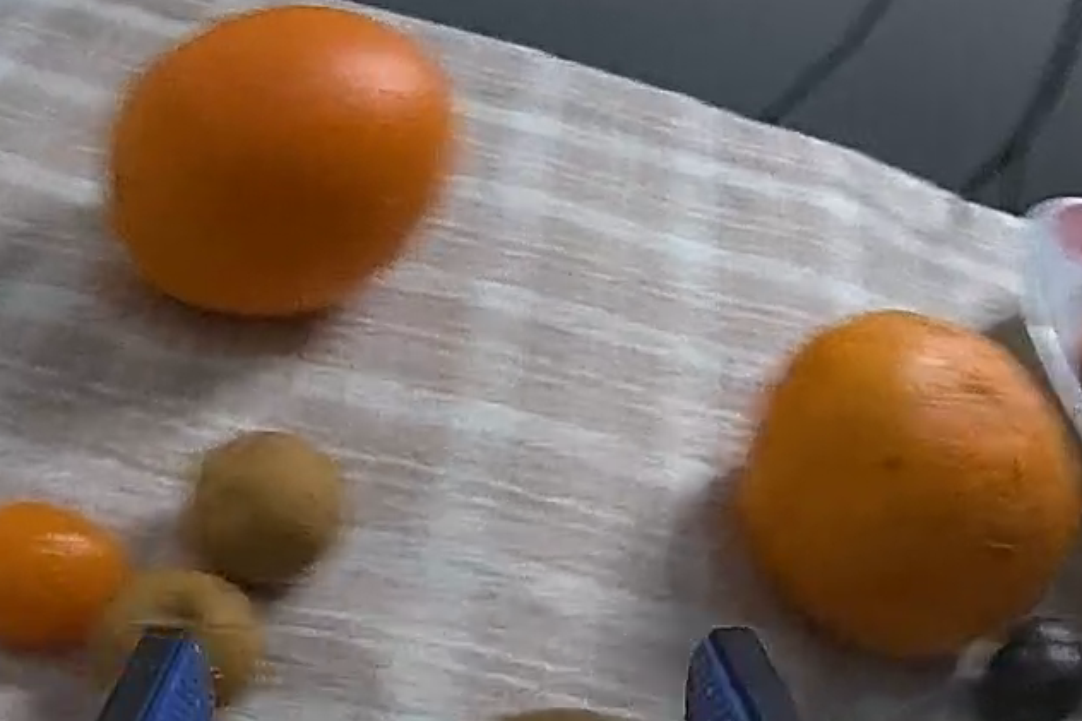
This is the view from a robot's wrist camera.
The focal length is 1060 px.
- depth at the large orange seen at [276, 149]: 19 cm
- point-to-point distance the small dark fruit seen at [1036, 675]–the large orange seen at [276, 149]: 19 cm
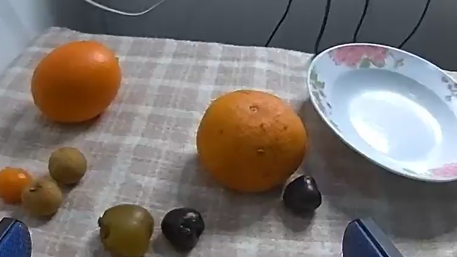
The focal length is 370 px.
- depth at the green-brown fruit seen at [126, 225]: 20 cm
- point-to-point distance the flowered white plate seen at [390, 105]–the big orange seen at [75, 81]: 28 cm
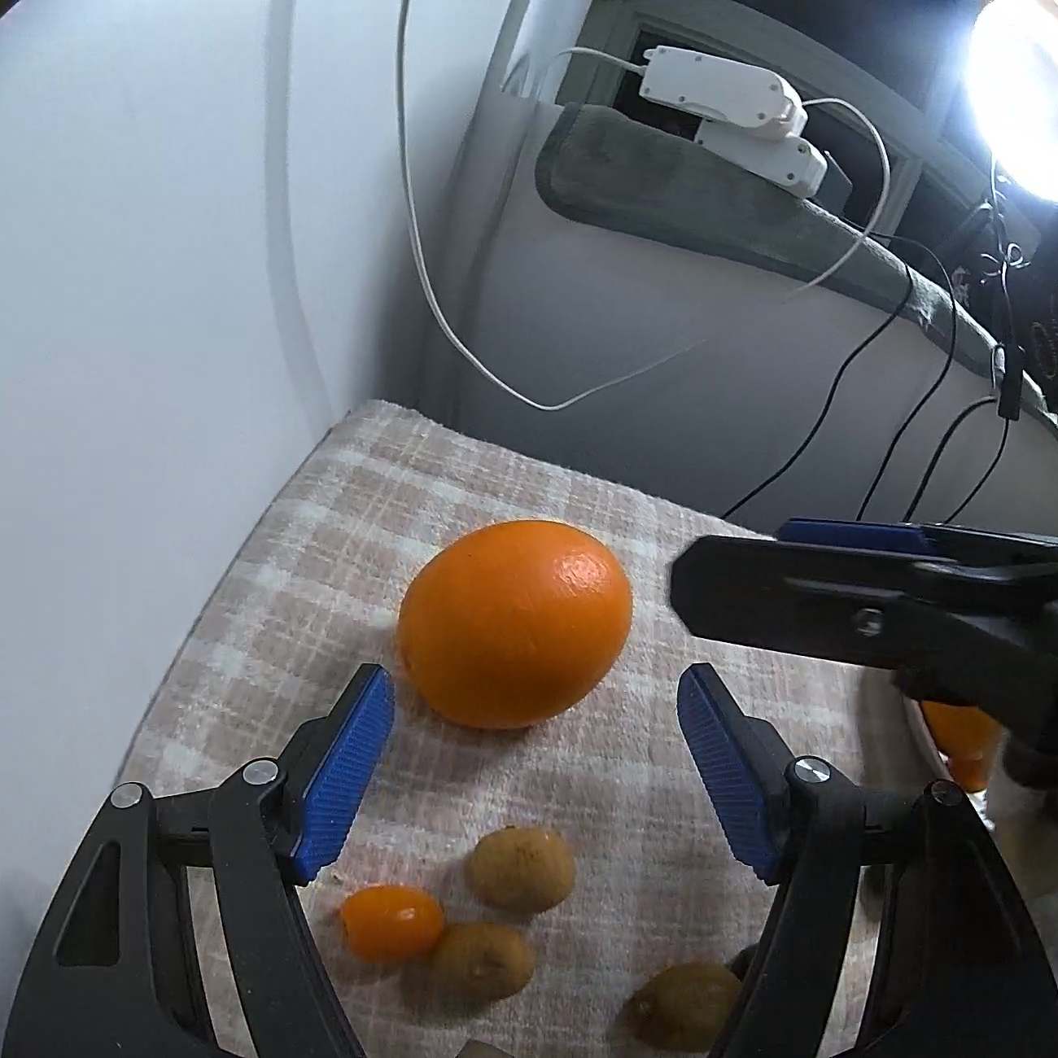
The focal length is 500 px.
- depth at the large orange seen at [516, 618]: 13 cm
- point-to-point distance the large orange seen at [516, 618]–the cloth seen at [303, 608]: 9 cm
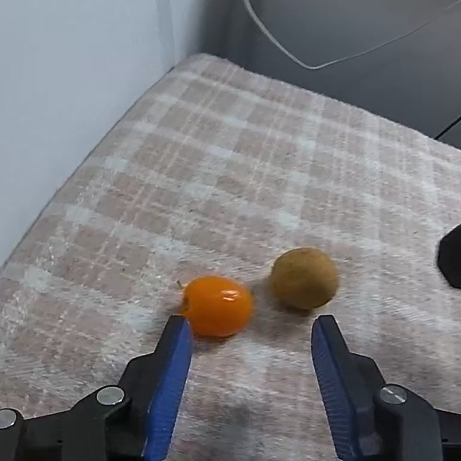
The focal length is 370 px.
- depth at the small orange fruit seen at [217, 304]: 13 cm
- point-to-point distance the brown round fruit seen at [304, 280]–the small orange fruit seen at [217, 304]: 4 cm
